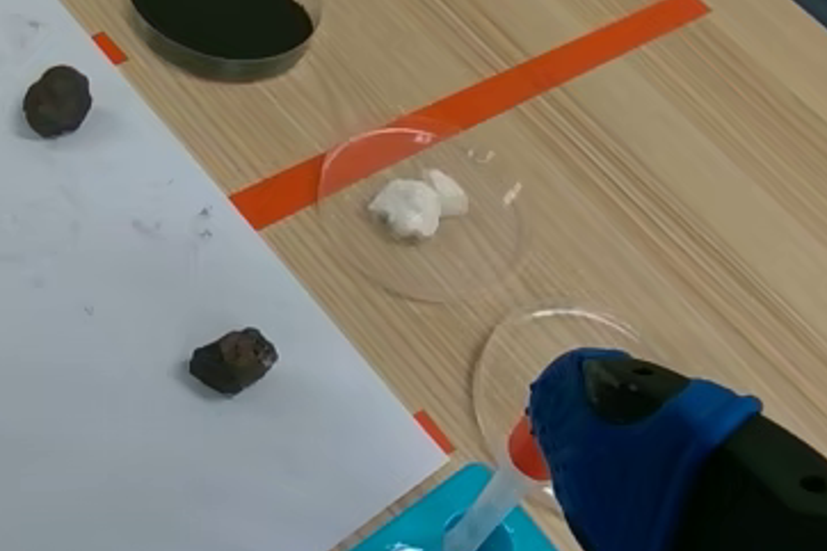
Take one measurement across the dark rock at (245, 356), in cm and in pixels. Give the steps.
Actual size: about 2.9 cm
Edges: (200, 379), (273, 343)
Size in pixels = sqrt((273 - 200)^2 + (379 - 343)^2) = 81 px
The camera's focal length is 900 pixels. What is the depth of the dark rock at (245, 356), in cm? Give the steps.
Distance = focal length * actual size / size in pixels = 900 * 2.9 / 81 = 32.2 cm
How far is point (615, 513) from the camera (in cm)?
10.6
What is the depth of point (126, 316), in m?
0.33
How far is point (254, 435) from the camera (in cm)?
31.6
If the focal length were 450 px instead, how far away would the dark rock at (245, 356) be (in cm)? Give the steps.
Distance = focal length * actual size / size in pixels = 450 * 2.9 / 81 = 16.1 cm
